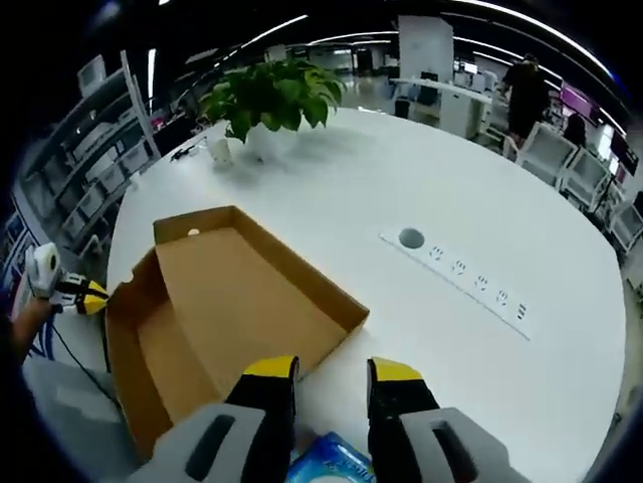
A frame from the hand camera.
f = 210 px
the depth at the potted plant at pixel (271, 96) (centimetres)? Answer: 36.0
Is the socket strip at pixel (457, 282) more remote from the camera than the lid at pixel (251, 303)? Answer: Yes.
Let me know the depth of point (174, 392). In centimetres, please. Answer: 19.1
